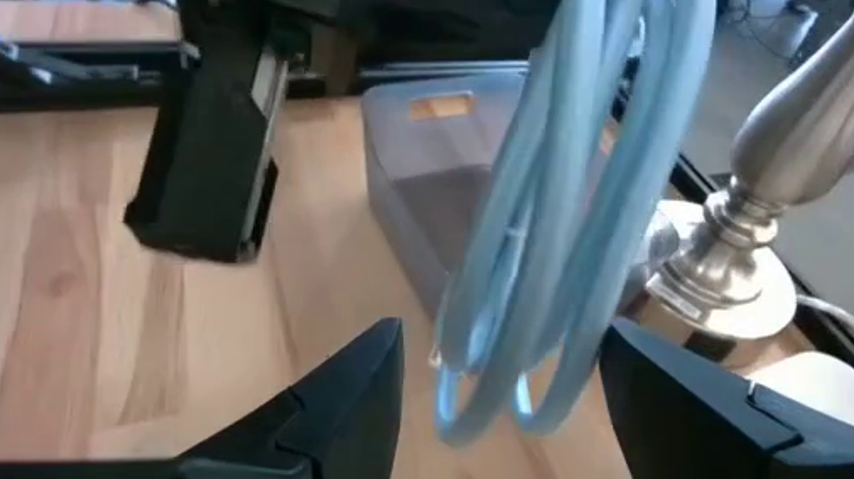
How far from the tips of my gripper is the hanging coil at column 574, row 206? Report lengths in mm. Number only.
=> 31
